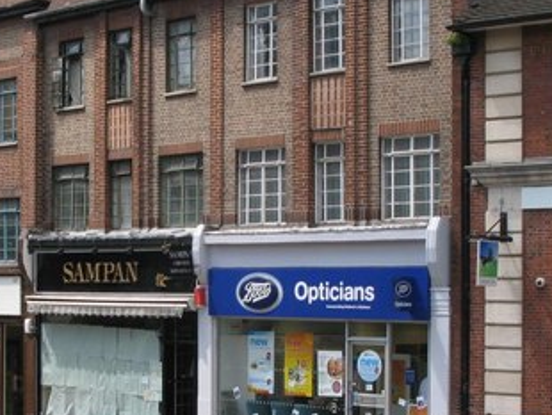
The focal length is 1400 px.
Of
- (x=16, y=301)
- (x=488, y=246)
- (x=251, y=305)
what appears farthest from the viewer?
(x=16, y=301)

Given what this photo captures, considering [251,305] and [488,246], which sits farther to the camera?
[251,305]

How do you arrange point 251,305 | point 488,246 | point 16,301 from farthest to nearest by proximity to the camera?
point 16,301, point 251,305, point 488,246

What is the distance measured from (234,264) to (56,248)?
557cm

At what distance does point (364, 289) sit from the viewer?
25460mm

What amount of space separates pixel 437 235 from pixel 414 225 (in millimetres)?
757

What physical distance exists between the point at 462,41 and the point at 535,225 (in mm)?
3415

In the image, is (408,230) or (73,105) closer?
(408,230)

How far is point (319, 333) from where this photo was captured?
26.7 m

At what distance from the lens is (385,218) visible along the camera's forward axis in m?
25.7

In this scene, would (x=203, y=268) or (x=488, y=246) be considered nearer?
(x=488, y=246)

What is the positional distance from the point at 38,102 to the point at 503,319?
44.6ft

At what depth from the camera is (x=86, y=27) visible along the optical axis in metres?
31.6

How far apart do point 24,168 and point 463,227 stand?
1253 cm

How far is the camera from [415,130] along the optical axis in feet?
82.9

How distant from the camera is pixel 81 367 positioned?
31556 millimetres

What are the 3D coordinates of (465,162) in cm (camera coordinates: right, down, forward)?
(321, -75, 2418)

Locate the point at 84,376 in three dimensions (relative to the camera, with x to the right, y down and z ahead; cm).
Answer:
(-434, 384, 3144)

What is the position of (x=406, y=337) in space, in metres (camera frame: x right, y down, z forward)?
(2.35, 2.34, 25.34)

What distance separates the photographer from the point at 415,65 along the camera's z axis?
83.1ft

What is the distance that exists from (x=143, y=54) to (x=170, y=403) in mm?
7491

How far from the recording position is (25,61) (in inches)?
1288

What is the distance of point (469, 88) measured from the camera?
2431 centimetres
